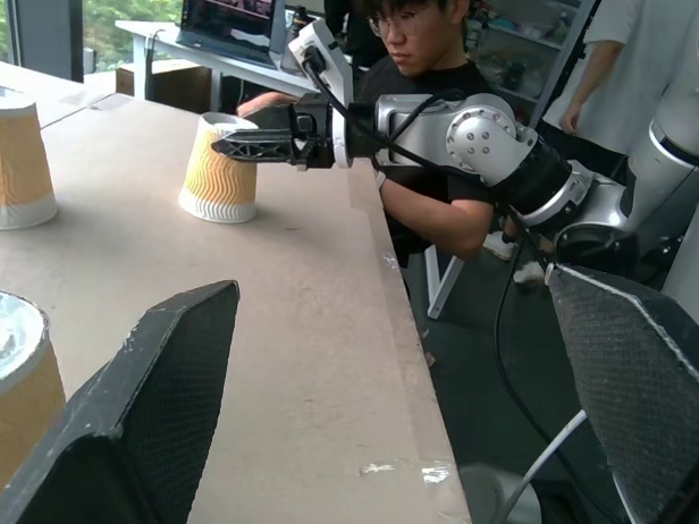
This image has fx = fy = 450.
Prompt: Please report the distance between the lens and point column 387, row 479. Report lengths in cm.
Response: 23.0 cm.

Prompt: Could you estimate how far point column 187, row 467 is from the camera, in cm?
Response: 7.1 cm.

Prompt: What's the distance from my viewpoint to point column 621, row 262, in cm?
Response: 36.1 cm.

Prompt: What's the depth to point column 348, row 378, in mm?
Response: 286 mm.

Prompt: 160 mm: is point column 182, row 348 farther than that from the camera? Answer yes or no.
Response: No.

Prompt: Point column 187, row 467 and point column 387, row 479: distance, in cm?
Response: 18.3 cm.

